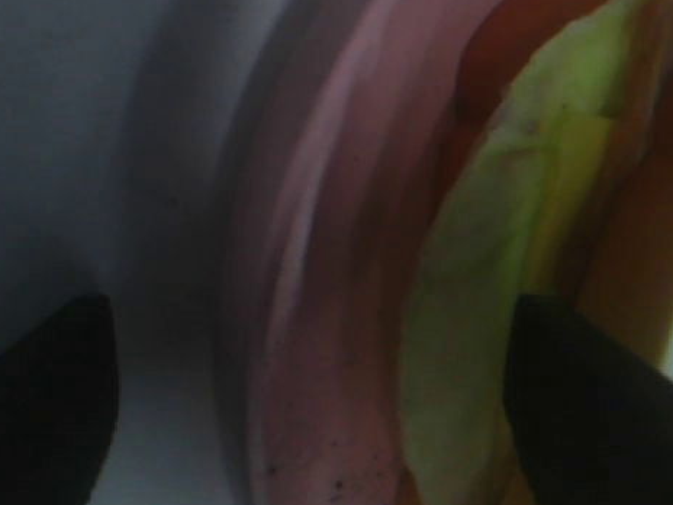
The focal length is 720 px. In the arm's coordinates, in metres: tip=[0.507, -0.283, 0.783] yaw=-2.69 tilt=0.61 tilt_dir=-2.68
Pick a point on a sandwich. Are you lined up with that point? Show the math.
Sandwich: pixel (525, 219)
Spot straight below the gripper: (244, 298)
Gap right in the image ~ 0.050 m
Gap up in the image ~ 0.011 m
Image right, in the arm's axes = (cos(yaw), sin(yaw)) = (cos(-2.69), sin(-2.69)) = (-0.900, -0.436)
Image up, in the arm's axes = (-sin(yaw), cos(yaw)) = (0.436, -0.900)
Move = gap right * image right + gap up * image up = 0.050 * (-0.900, -0.436) + 0.011 * (0.436, -0.900) = (-0.040, -0.032) m
Target = tip + move = (0.507, -0.283) + (-0.040, -0.032) = (0.467, -0.315) m
Distance to move = sqrt((-0.040)**2 + (-0.032)**2) = 0.051 m
Lined up (within 0.02 m)? 0.051 >= 0.02, so no
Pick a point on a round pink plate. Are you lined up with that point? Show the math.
Round pink plate: pixel (337, 205)
Spot straight below the gripper: (244, 298)
Gap right in the image ~ 0.022 m
Gap up in the image ~ 0.013 m
Image right, in the arm's axes = (cos(yaw), sin(yaw)) = (cos(-2.69), sin(-2.69)) = (-0.900, -0.436)
Image up, in the arm's axes = (-sin(yaw), cos(yaw)) = (0.436, -0.900)
Move = gap right * image right + gap up * image up = 0.022 * (-0.900, -0.436) + 0.013 * (0.436, -0.900) = (-0.014, -0.021) m
Target = tip + move = (0.507, -0.283) + (-0.014, -0.021) = (0.493, -0.304) m
Distance to move = sqrt((-0.014)**2 + (-0.021)**2) = 0.025 m
Lined up (within 0.02 m)? 0.025 >= 0.02, so no
